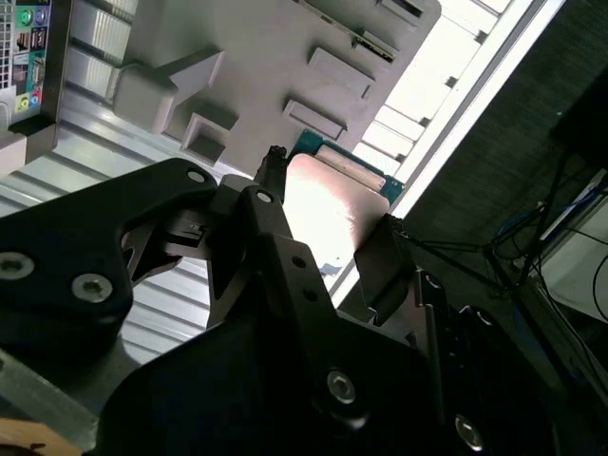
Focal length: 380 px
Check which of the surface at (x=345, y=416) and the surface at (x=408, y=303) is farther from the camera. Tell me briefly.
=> The surface at (x=408, y=303), by depth.
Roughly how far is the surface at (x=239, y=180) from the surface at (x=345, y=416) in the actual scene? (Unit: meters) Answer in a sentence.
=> My estimate is 0.082 meters.
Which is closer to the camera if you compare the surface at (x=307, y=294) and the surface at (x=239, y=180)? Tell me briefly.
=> Looks like the surface at (x=307, y=294).
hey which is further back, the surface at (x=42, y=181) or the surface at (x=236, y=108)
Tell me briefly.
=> The surface at (x=42, y=181), by depth.
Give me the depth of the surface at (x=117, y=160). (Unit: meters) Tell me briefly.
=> Looks like 0.381 meters.
